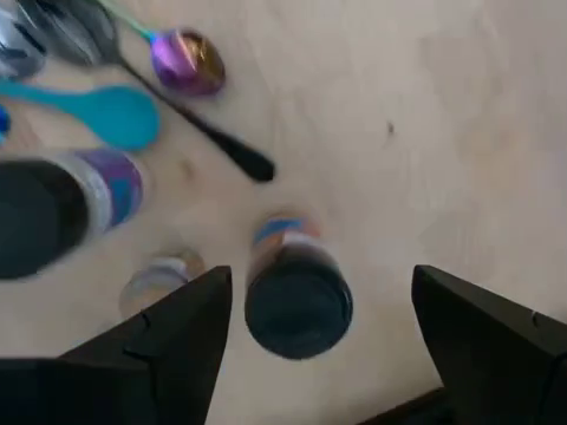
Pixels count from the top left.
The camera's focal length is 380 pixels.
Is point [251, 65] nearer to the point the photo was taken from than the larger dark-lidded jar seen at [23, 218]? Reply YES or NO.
NO.
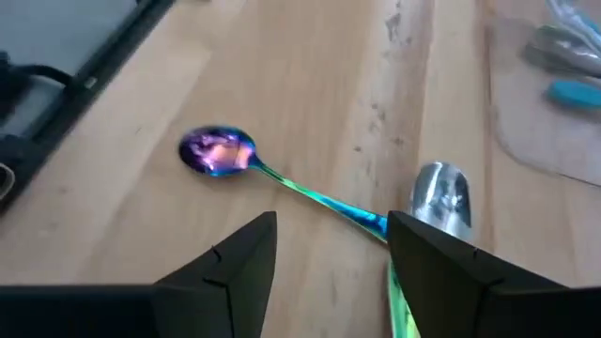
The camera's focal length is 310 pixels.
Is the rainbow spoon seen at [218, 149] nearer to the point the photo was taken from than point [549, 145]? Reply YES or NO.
YES.
